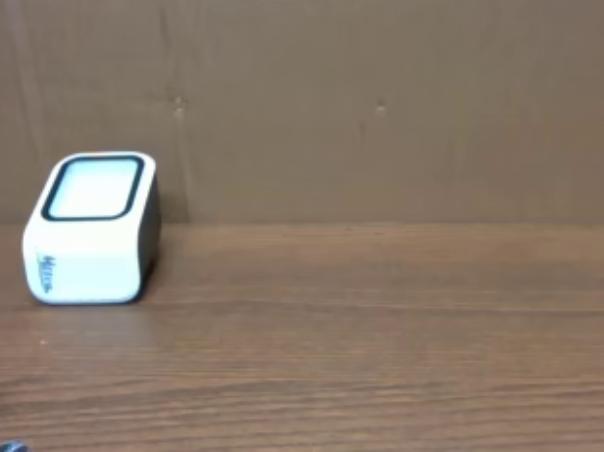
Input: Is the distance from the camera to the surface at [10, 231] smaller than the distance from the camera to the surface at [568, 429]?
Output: No
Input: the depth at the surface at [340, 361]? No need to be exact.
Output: Maybe 42 centimetres.
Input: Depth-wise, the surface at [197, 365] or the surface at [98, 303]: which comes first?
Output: The surface at [197, 365] is closer to the camera.
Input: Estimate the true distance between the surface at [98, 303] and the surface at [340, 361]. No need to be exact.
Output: Estimated: 21 centimetres.
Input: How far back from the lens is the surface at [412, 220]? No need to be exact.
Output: The surface at [412, 220] sits about 64 centimetres away.
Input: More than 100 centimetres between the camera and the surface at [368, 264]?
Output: No
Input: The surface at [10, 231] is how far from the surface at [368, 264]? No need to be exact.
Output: It comes to 37 centimetres.
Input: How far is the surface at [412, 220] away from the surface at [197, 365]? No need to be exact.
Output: About 30 centimetres apart.
